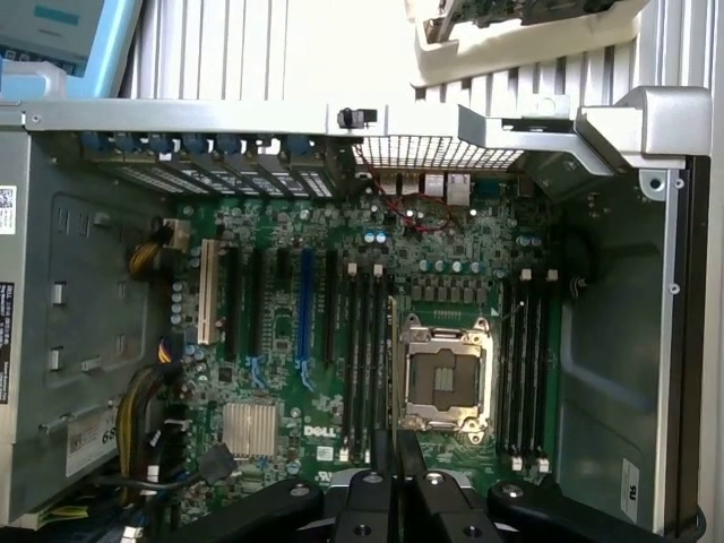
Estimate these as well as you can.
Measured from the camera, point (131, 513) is 0.329 metres away.
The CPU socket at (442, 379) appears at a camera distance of 0.363 metres.
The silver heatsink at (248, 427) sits 0.368 metres from the camera.
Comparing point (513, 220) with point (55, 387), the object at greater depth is point (513, 220).
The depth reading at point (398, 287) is 0.369 metres.
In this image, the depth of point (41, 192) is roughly 0.241 metres.
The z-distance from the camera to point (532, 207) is 0.363 metres.
